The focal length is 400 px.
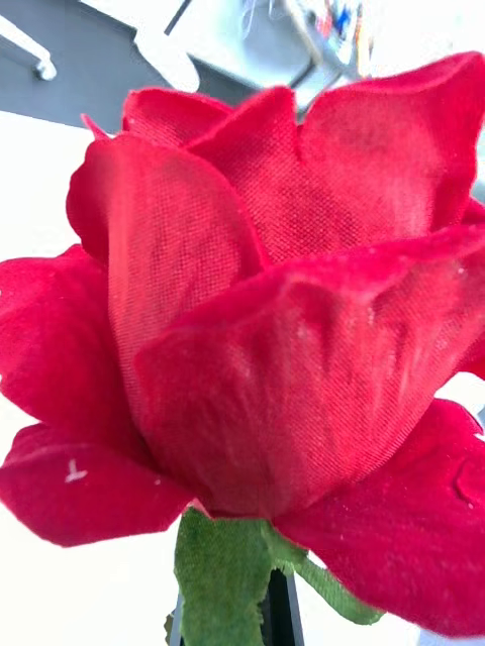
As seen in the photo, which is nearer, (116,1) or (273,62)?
(116,1)

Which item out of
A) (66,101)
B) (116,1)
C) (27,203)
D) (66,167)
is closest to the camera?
(27,203)

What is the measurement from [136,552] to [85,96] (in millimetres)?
1737

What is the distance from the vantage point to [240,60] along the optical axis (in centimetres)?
234.1

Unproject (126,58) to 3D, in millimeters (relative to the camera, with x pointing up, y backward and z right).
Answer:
(1260, -1856, -538)

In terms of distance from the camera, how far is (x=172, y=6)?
6.260ft

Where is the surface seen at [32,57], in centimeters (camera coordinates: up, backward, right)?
(94.8, -139.0, -73.7)

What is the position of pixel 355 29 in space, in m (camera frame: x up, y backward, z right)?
(1.485, -1.975, 0.577)

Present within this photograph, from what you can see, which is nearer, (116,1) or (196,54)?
(116,1)

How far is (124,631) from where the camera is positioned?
28.5 cm

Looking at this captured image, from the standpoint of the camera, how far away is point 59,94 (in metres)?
1.469

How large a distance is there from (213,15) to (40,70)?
1077 mm

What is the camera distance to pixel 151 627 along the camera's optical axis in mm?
298

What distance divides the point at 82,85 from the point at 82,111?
0.488 ft

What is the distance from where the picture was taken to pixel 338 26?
189.8 centimetres

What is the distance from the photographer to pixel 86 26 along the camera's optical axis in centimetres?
173.2

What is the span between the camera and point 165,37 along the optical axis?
2.003m

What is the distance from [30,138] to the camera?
15.86 inches

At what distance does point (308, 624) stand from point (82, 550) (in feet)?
0.843

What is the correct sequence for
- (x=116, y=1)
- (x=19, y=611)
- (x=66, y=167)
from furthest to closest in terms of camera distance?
(x=116, y=1) > (x=66, y=167) > (x=19, y=611)

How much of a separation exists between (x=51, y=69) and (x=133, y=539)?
5.582 feet

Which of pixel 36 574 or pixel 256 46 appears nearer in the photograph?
pixel 36 574

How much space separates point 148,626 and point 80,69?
191.3 cm
